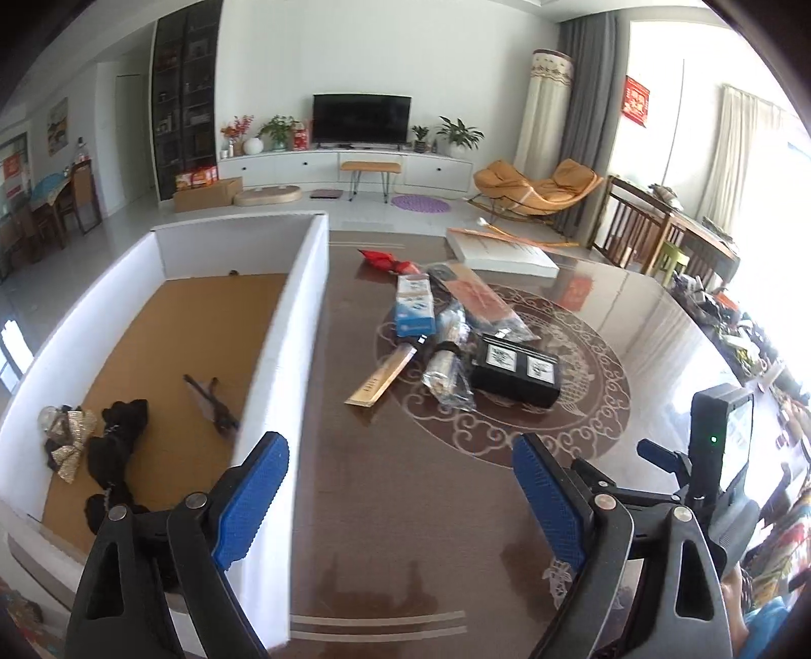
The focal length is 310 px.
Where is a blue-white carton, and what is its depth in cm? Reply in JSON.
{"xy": [415, 307], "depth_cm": 35.1}
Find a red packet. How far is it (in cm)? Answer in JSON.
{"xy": [383, 257], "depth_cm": 48.6}
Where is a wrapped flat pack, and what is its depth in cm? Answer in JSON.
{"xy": [481, 299], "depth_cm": 43.9}
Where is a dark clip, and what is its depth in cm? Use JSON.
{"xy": [211, 399], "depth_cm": 27.8}
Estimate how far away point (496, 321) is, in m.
0.408
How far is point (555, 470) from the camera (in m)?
0.081
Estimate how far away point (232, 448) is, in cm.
24.4
